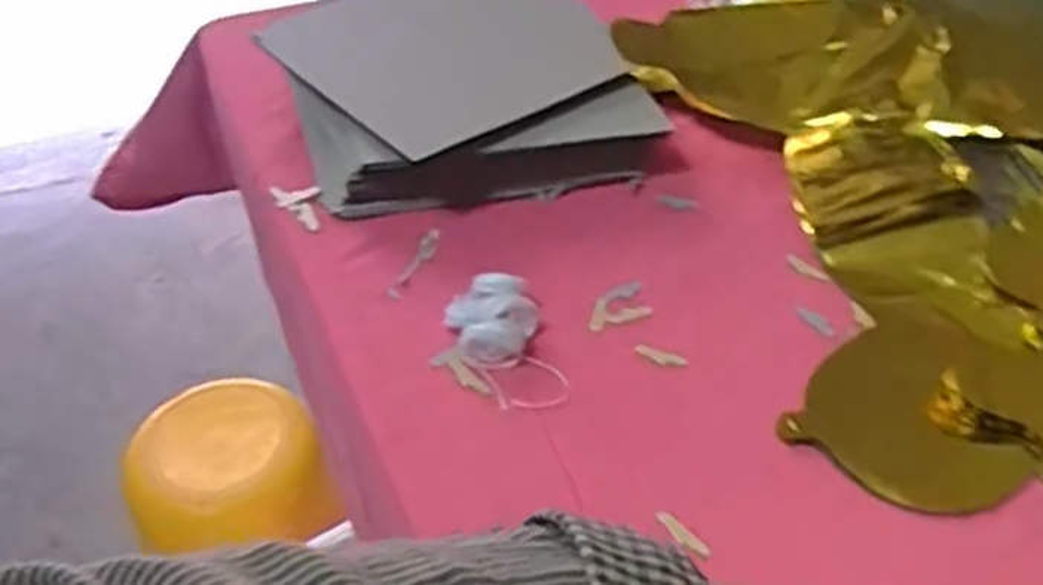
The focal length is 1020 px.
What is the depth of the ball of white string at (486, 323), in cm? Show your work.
Endpoints: (443, 319), (540, 319)
True size ≈ 5.1 cm
Size in pixels = 540 − 443 = 97 px
Distance = focal length × true size ÷ size in pixels = 1020 × 5.1 ÷ 97 = 53.6 cm
